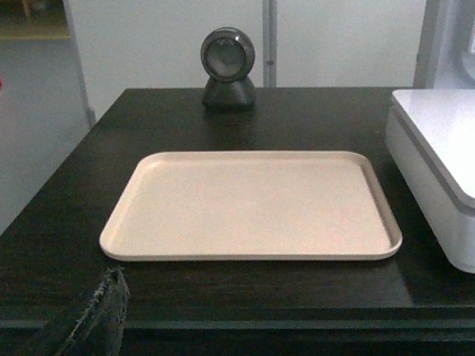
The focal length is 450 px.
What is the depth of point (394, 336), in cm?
39.5
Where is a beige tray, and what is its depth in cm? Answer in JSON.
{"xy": [194, 204], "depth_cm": 53.2}
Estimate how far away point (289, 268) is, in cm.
43.4
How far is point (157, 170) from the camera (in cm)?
60.6
